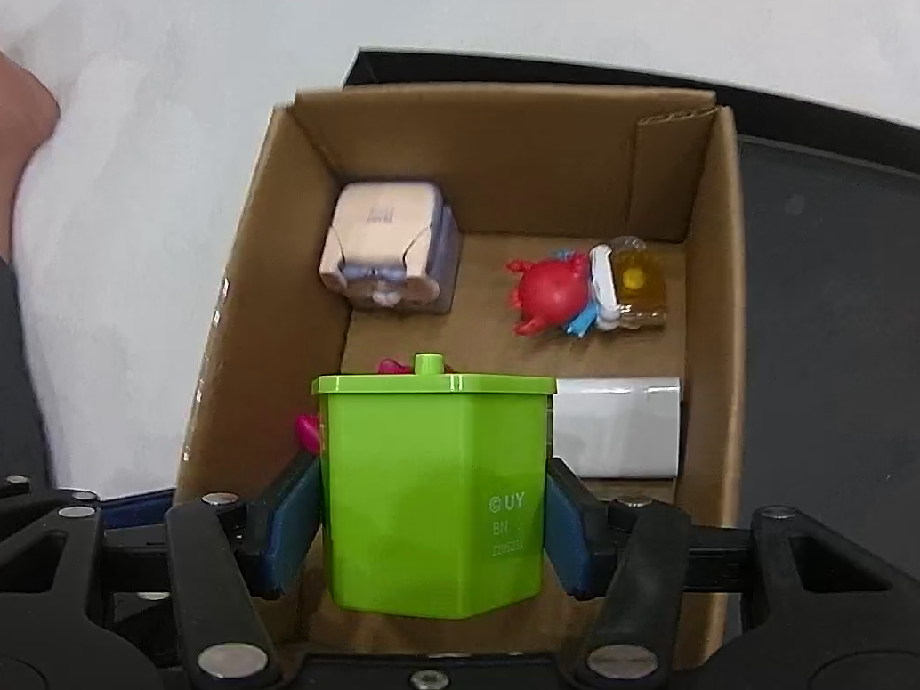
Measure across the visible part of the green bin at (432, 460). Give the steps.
Physical size ≈ 4.3 cm
Edge pixels: (324, 478), (543, 494)
Size in pixels = √((543 − 324)² + (494 − 478)²) = 220 px
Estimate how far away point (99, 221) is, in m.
0.372
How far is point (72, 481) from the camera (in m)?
0.318
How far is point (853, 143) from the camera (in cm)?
26.3
